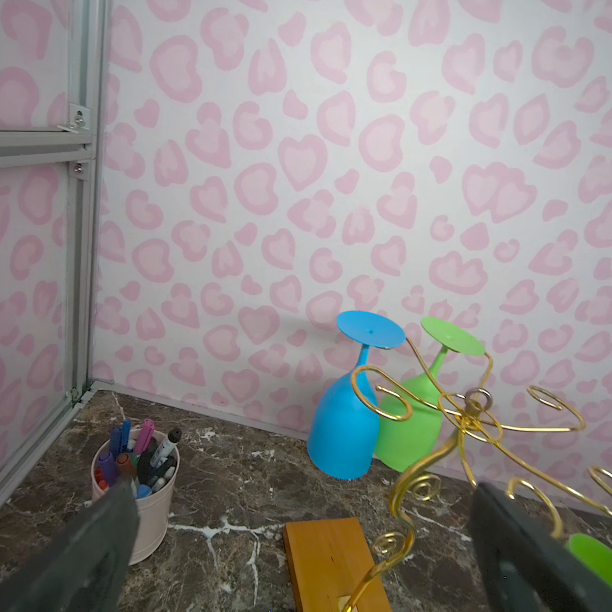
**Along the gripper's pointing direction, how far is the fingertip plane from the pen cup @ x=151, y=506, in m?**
0.184

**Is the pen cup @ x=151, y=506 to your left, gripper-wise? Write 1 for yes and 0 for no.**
1

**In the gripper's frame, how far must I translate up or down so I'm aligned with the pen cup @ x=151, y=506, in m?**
0.272 down

